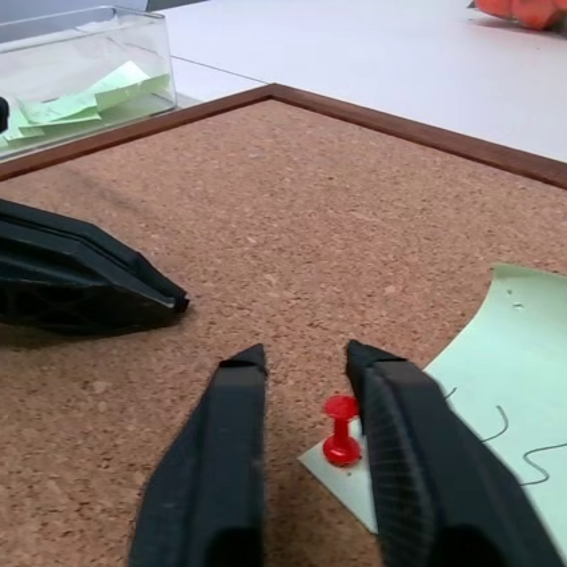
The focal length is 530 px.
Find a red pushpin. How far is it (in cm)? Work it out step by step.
Location: (342, 427)
Endpoints: (342, 394), (342, 467)
Span in pixels = 467 - 394 = 73 px
Actual span ≈ 1.5 cm
Depth = focal length * actual span / span in pixels = 530 * 1.5 / 73 = 10.9 cm
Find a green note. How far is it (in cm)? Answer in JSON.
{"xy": [562, 401], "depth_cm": 11.5}
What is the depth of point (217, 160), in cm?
24.1
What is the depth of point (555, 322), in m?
0.134
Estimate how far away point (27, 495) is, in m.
0.107
